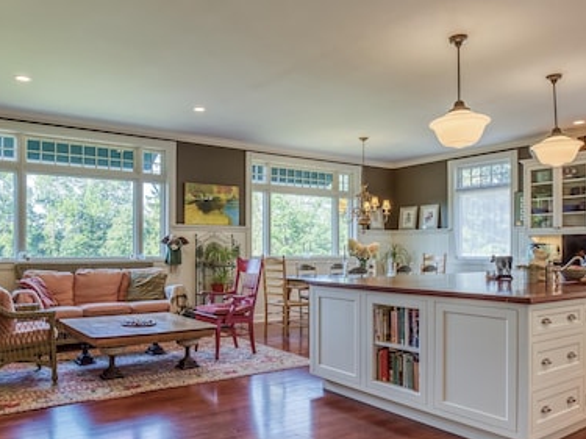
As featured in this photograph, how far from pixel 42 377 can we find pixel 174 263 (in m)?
3.09

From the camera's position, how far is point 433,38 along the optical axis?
14.3 ft

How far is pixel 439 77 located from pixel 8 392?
4842 mm

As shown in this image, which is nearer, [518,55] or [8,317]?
[8,317]

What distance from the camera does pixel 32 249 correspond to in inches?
251

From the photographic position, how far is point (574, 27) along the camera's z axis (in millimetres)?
4235

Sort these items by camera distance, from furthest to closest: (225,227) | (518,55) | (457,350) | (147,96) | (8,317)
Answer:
(225,227) > (147,96) > (518,55) > (8,317) > (457,350)

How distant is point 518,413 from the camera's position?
117 inches

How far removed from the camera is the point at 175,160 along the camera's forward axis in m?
7.60

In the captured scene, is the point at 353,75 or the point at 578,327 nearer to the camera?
the point at 578,327

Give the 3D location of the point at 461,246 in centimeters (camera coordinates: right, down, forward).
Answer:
(286, 48, 919)

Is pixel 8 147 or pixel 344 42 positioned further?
pixel 8 147

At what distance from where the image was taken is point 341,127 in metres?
7.36

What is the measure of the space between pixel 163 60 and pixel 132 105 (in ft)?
5.17

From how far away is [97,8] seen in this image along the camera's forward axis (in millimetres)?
3673

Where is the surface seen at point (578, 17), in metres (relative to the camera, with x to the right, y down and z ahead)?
(2.04, -1.44, 4.07)

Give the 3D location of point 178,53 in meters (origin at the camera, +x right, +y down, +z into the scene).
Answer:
(-1.01, -1.43, 4.54)

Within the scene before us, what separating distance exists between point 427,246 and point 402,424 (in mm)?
6541

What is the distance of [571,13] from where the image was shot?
399 cm

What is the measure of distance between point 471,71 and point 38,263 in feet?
17.5

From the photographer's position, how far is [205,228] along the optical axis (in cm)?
778

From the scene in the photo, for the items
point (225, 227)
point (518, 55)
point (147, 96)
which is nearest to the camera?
point (518, 55)

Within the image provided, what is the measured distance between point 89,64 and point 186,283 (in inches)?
144
